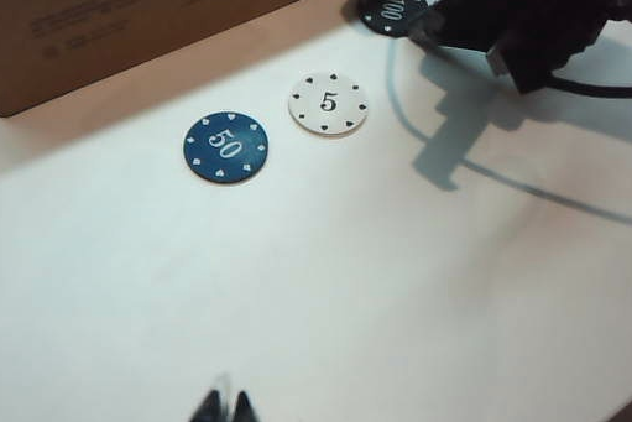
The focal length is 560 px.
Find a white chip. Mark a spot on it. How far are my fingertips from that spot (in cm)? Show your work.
Where the fingertips would meet: pixel (225, 414), depth ≈ 9.5 cm
White chip: pixel (328, 104), depth ≈ 26.8 cm
Forward = object depth - fingertip depth = 26.8 - 9.5 = 17.3 cm
Right of the fingertips ≈ 3.2 cm
Down from the fingertips ≈ -7.9 cm
Straight-line distance = √(forward² + right² + down²) = √(17.3² + 3.2² + (-7.9)²) = 19.3 cm
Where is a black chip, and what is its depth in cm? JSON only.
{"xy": [388, 8], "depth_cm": 30.5}
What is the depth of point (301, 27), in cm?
29.7
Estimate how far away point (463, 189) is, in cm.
24.7
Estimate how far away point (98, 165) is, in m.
0.25
